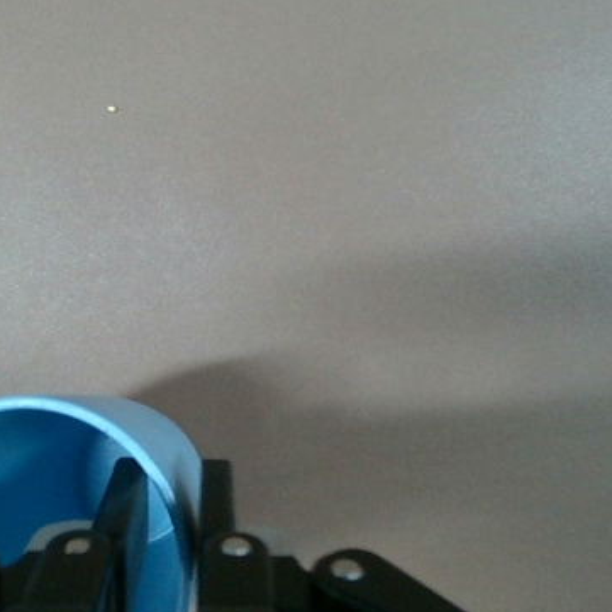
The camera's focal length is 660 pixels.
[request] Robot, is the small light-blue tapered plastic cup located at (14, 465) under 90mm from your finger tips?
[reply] yes
